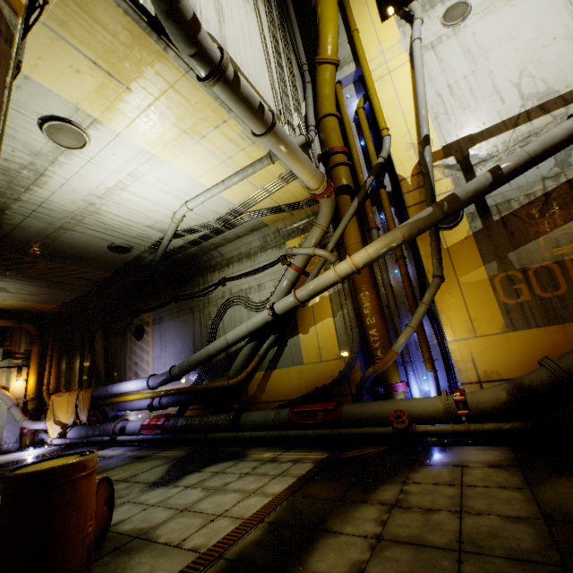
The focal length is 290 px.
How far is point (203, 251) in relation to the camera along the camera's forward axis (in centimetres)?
1213

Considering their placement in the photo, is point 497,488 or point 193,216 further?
point 193,216

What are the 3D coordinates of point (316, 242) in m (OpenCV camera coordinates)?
(0.98, -1.45, 9.37)

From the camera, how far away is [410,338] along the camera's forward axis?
8367 millimetres

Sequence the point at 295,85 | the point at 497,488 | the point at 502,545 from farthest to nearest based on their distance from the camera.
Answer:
the point at 295,85
the point at 497,488
the point at 502,545

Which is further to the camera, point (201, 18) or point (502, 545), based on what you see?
point (201, 18)

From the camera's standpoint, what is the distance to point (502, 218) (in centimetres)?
733

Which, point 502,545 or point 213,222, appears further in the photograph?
point 213,222

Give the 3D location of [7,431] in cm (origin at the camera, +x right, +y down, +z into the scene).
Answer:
(-1392, 726, 1430)

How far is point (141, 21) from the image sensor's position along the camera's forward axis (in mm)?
4367

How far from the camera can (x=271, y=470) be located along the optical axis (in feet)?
18.4

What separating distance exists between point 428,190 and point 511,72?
12.6 ft

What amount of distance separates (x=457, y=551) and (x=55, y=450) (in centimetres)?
1567

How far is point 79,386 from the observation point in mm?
16266

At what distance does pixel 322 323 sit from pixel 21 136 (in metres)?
8.68

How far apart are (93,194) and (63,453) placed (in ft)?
33.7

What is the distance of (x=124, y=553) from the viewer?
3402 millimetres

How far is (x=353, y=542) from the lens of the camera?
9.80 ft

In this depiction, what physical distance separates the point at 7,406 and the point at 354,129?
2085 cm

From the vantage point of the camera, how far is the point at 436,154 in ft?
27.8

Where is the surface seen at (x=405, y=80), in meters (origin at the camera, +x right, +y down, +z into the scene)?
(3.90, -6.78, 9.41)

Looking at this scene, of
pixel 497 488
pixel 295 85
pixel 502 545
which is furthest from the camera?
pixel 295 85

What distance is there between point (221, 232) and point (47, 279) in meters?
8.61
